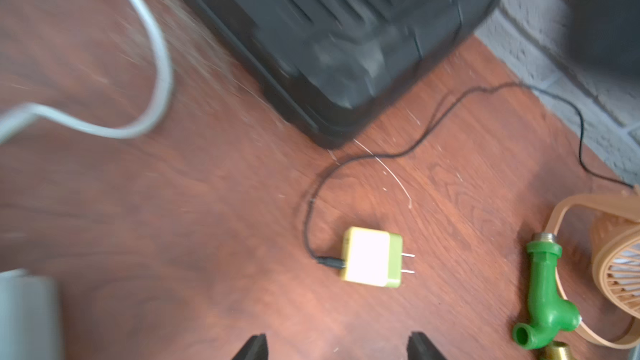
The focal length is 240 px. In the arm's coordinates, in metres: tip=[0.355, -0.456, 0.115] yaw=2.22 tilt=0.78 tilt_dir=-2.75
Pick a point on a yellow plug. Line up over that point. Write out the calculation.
Yellow plug: at (373, 257)
Going straight down, the gripper lands at: (310, 305)
Offset right in the picture ≈ 0.050 m
Offset up in the picture ≈ 0.035 m
Picture right, in the arm's axes = (cos(yaw), sin(yaw)) = (cos(2.22), sin(2.22)) = (-0.605, 0.797)
Picture up, in the arm's axes = (-sin(yaw), cos(yaw)) = (-0.797, -0.605)
Move = offset right · picture right + offset up · picture up = 0.050 · (-0.605, 0.797) + 0.035 · (-0.797, -0.605) = (-0.058, 0.019) m
New position = tip + move = (0.355, -0.456) + (-0.058, 0.019) = (0.297, -0.437) m
Length of the move = √((-0.058)² + 0.019²) = 0.061 m
Lined up to begin with (within 0.02 m)? 0.061 ≥ 0.02, so no
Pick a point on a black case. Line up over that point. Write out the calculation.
Black case: at (354, 58)
Going straight down, the gripper lands at: (310, 305)
Offset right in the picture ≈ 0.016 m
Offset up in the picture ≈ 0.156 m
Picture right, in the arm's axes = (cos(yaw), sin(yaw)) = (cos(2.22), sin(2.22)) = (-0.605, 0.797)
Picture up, in the arm's axes = (-sin(yaw), cos(yaw)) = (-0.797, -0.605)
Move = offset right · picture right + offset up · picture up = 0.016 · (-0.605, 0.797) + 0.156 · (-0.797, -0.605) = (-0.134, -0.082) m
New position = tip + move = (0.355, -0.456) + (-0.134, -0.082) = (0.221, -0.538) m
Length of the move = √((-0.134)² + (-0.082)²) = 0.157 m
Lined up to begin with (within 0.02 m)? 0.157 ≥ 0.02, so no
